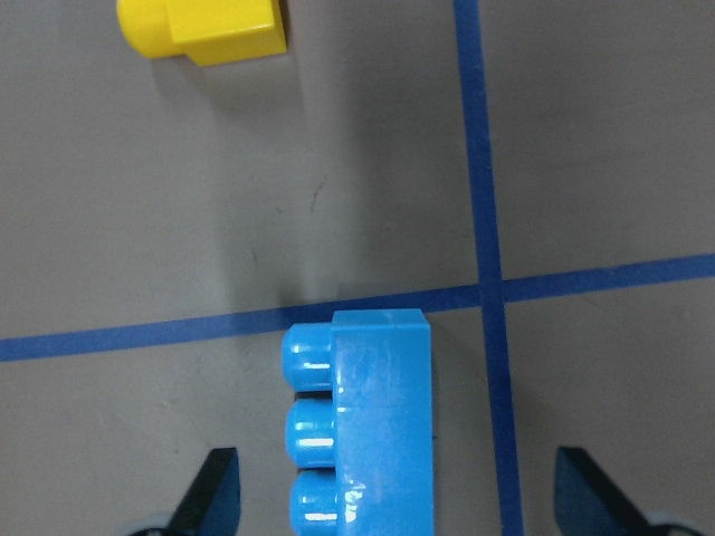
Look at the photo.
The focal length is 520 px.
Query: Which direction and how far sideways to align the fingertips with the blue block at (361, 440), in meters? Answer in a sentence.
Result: Compared with the fingertips, the blue block at (361, 440) sits off to the side by 0.012 metres to the left.
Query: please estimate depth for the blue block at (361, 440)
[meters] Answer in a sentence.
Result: The picture puts the blue block at (361, 440) at a depth of 0.199 metres.
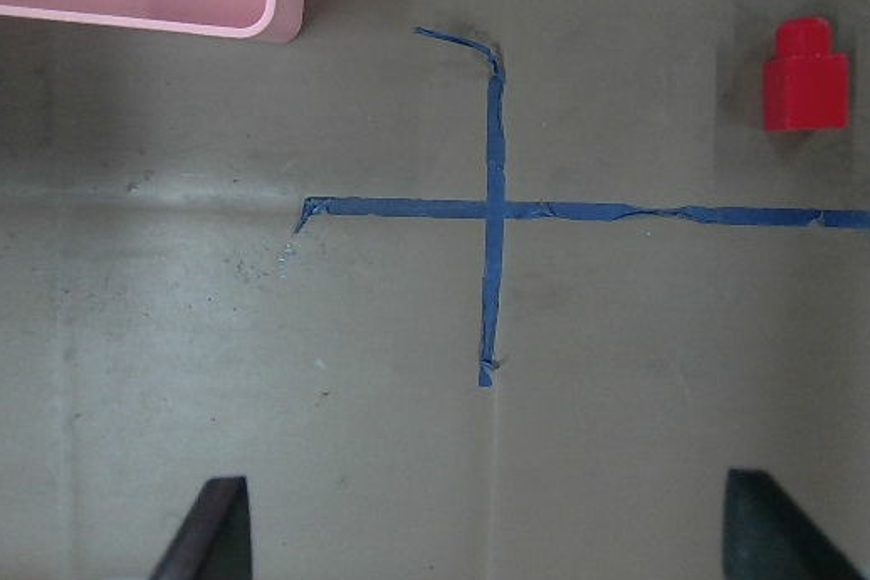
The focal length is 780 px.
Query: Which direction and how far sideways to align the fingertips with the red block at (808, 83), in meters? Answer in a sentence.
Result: Compared with the fingertips, the red block at (808, 83) sits off to the side by 0.182 metres to the right.
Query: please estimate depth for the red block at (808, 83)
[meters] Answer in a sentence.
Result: The picture puts the red block at (808, 83) at a depth of 0.395 metres.
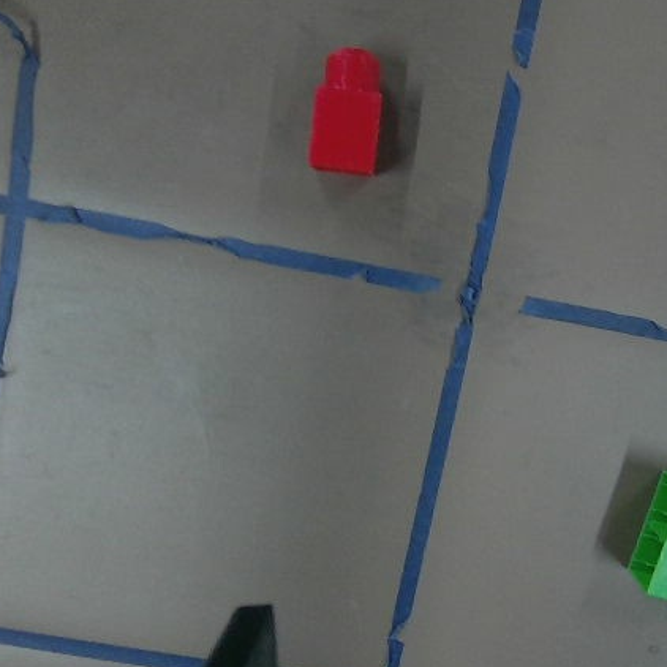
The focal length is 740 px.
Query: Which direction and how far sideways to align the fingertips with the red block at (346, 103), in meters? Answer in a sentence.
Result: Compared with the fingertips, the red block at (346, 103) sits off to the side by 0.053 metres to the left.
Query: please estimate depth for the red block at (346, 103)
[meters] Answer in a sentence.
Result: The picture puts the red block at (346, 103) at a depth of 0.344 metres.
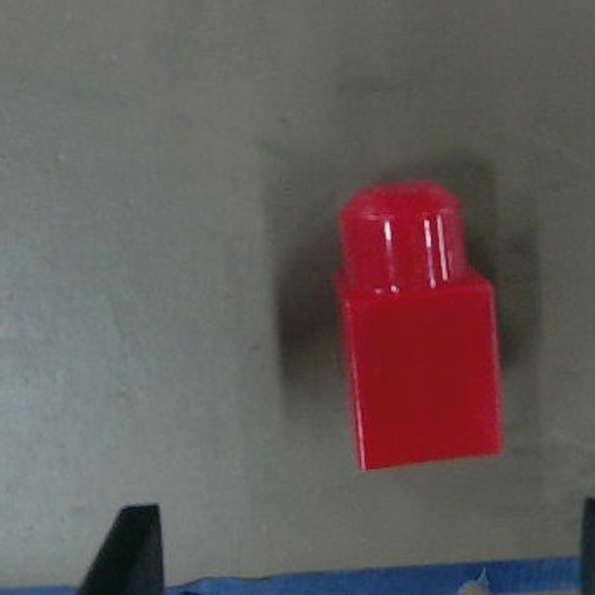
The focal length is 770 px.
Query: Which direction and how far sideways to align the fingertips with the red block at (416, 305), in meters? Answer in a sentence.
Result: Compared with the fingertips, the red block at (416, 305) sits off to the side by 0.010 metres to the right.
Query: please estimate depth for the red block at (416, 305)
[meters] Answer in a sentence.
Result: The picture puts the red block at (416, 305) at a depth of 0.157 metres.
